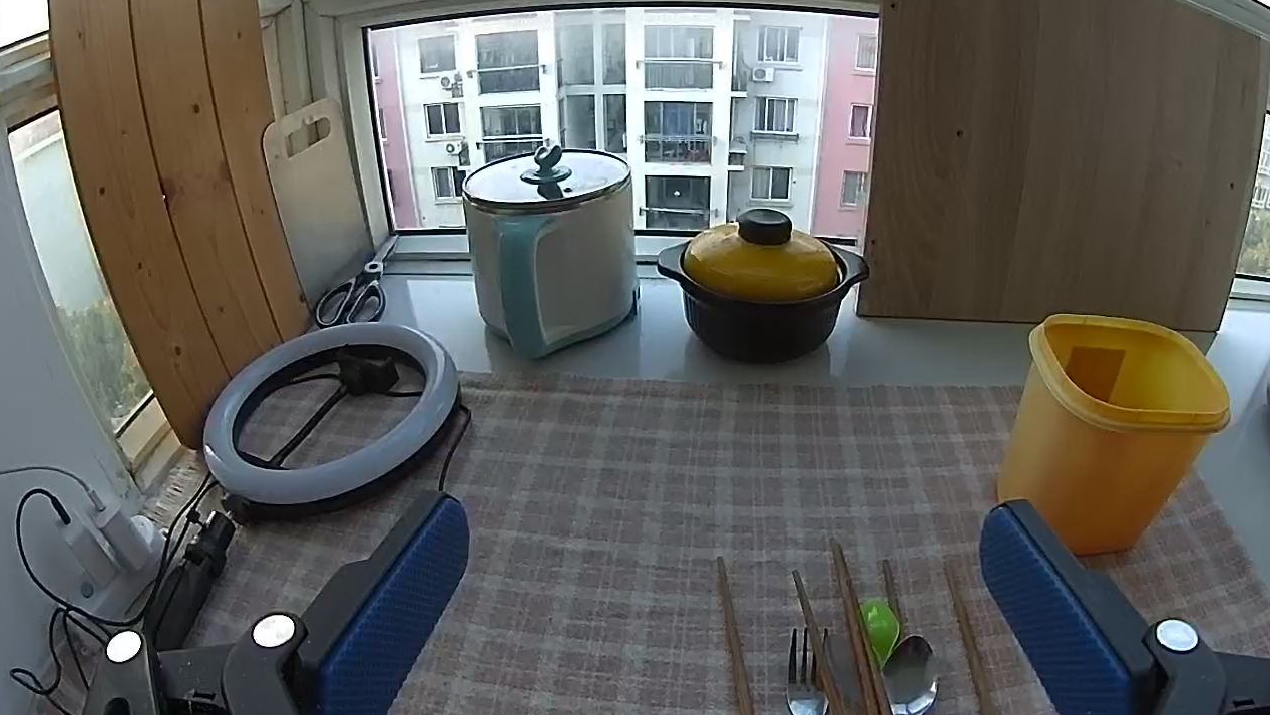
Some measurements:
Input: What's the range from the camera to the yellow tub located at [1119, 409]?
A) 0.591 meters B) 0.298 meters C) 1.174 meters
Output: B
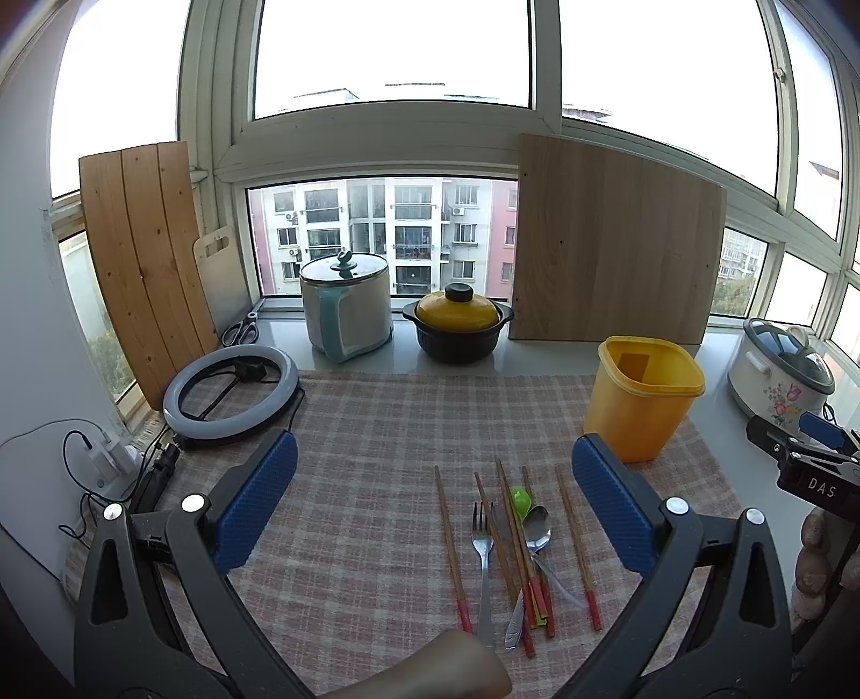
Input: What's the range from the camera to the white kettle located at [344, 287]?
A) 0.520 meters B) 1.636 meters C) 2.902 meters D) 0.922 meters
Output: A
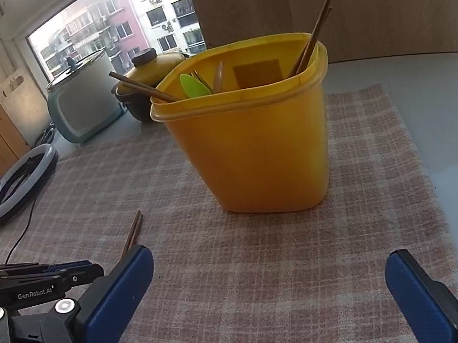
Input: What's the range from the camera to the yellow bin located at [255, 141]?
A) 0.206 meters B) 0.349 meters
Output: A
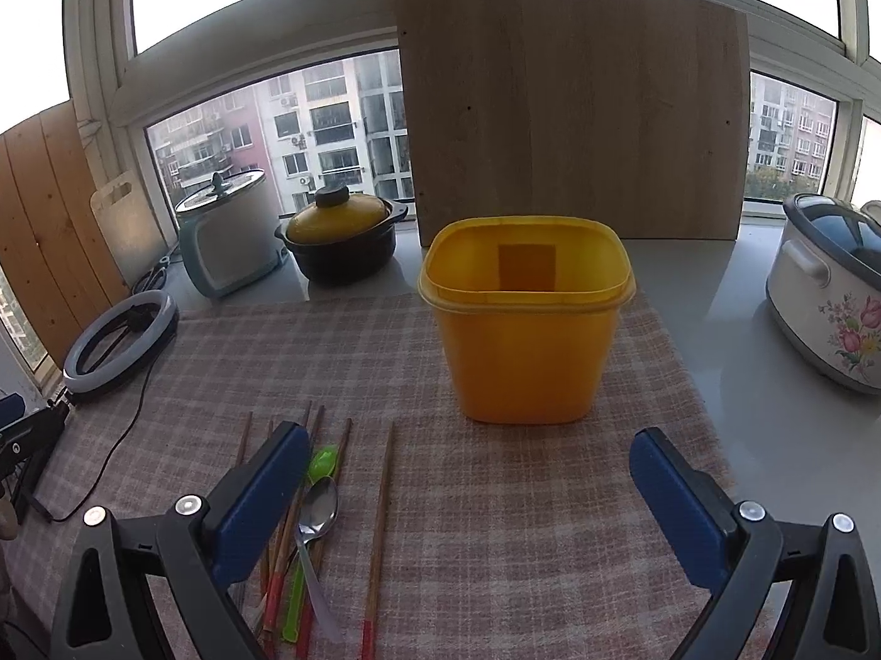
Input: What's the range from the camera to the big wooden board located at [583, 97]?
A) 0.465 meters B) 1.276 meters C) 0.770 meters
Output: A
